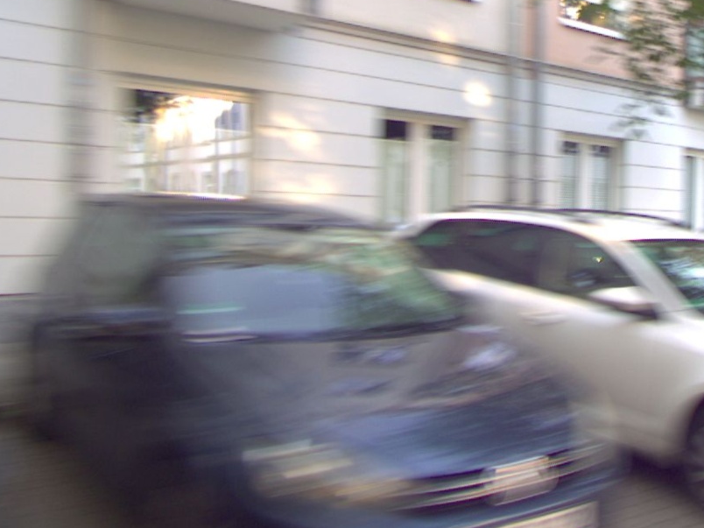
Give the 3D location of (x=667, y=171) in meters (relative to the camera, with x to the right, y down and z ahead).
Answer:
(4.84, -1.37, 12.82)

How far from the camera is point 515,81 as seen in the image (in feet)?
35.5

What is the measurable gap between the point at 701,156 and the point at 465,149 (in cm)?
511

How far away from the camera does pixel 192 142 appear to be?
8.99 m

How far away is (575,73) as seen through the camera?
1160 centimetres

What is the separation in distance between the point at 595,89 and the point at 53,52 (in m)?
7.10

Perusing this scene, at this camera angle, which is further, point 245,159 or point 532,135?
point 532,135

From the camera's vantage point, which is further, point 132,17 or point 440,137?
point 440,137

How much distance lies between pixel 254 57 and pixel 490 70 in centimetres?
320

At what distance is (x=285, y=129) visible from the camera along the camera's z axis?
367 inches

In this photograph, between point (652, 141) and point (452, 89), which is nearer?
point (452, 89)

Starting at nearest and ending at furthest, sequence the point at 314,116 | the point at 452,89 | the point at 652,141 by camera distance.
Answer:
the point at 314,116, the point at 452,89, the point at 652,141

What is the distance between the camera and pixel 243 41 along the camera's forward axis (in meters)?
9.06

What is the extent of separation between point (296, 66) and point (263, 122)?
690 millimetres

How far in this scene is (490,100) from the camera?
10.8m

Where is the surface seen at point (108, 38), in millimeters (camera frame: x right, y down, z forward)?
(-2205, -2001, 8348)

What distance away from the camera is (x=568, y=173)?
39.3 ft

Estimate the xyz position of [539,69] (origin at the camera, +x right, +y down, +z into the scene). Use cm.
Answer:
(245, -245, 1108)

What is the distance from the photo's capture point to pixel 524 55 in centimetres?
1099

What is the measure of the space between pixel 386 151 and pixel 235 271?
199 inches

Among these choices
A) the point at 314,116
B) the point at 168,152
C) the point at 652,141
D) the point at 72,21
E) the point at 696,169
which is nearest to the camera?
the point at 72,21

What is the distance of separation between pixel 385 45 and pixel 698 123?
238 inches

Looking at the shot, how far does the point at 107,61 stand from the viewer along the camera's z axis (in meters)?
8.37
